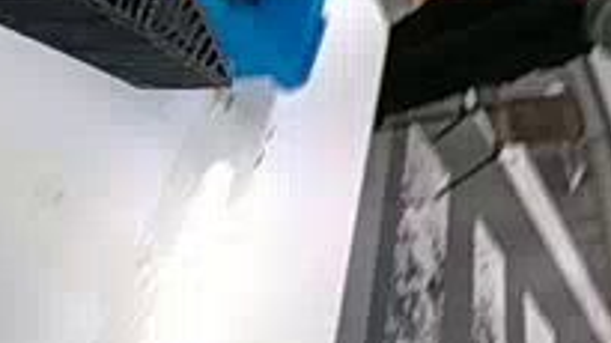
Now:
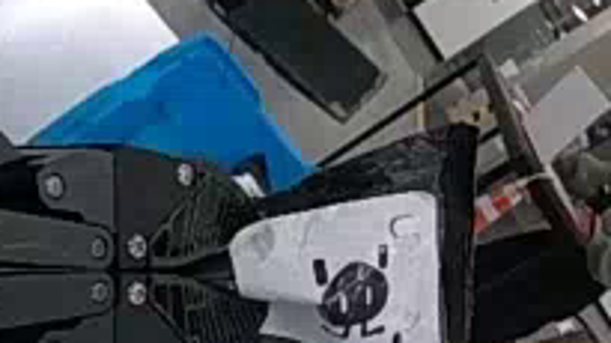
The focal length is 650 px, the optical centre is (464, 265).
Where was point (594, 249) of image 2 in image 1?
[593, 3]
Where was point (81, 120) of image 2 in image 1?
out of view
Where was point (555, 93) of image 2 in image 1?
out of view
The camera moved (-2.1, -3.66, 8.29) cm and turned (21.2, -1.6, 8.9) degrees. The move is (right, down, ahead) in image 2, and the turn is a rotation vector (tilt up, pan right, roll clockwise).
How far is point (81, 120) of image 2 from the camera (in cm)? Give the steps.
In image 1: out of view, so can't triangulate
Depth ≈ 36.9 cm
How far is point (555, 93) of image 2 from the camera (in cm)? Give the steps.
In image 1: out of view, so can't triangulate
Depth ≈ 190.9 cm
